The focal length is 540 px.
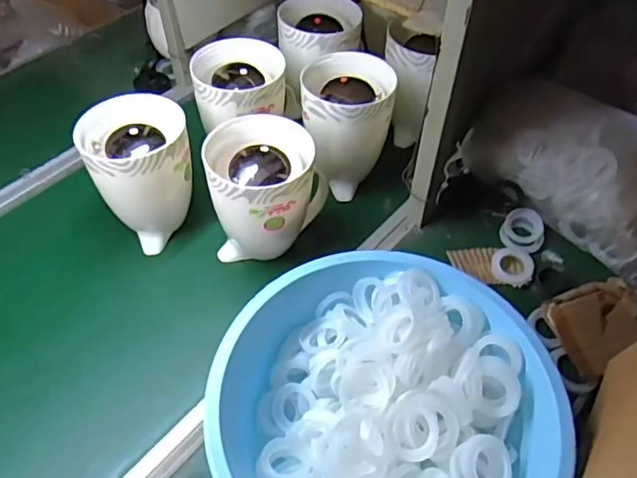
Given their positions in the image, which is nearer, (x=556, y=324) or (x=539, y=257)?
(x=556, y=324)

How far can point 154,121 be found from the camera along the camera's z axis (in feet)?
2.625

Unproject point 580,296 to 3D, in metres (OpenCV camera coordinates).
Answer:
(0.367, 0.081, 0.755)

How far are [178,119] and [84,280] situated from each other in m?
0.288

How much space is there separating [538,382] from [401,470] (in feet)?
0.583

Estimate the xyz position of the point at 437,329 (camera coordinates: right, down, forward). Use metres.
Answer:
(0.137, 0.104, 0.619)

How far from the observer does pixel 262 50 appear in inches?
34.83

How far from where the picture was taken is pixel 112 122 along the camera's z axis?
788 mm

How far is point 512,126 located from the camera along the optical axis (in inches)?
33.17

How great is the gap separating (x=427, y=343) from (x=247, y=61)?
55.1 cm

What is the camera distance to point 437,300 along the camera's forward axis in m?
0.656

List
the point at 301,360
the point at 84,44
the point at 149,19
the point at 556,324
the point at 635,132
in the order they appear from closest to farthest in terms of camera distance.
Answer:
the point at 301,360, the point at 556,324, the point at 635,132, the point at 149,19, the point at 84,44

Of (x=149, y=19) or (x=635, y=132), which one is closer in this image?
(x=635, y=132)

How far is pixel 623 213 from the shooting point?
2.612 ft

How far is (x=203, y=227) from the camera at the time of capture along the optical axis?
876 millimetres

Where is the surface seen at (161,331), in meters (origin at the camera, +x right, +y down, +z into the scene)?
(-0.244, 0.144, 0.833)

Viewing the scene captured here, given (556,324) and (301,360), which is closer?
(301,360)

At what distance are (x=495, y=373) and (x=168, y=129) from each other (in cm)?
55.9

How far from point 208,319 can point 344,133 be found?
0.364m

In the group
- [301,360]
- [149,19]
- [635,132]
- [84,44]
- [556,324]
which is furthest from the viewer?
[84,44]

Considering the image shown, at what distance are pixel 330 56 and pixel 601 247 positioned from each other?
527 mm

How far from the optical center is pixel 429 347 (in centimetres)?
61.5

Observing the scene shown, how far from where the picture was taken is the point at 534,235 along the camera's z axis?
2.864 feet
